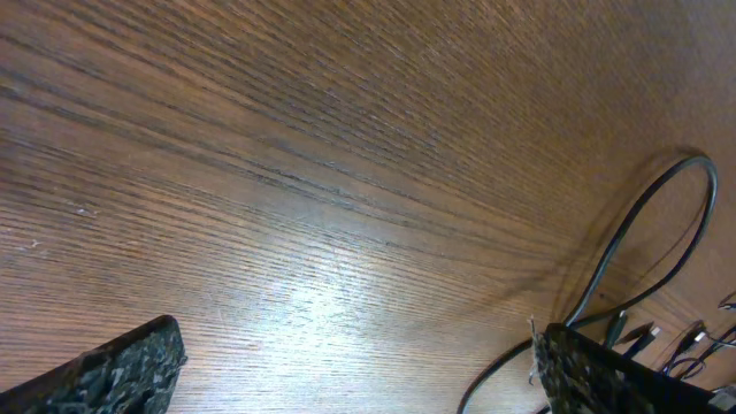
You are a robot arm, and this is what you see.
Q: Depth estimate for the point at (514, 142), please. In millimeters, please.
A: About 155 mm
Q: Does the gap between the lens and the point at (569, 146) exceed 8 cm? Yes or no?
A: Yes
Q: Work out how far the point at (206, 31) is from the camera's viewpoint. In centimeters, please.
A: About 9.2 cm
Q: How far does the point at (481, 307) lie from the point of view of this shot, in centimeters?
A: About 20.7 cm
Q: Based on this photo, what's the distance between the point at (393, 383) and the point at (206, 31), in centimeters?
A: About 19.1 cm
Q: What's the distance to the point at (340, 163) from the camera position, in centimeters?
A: About 12.6 cm
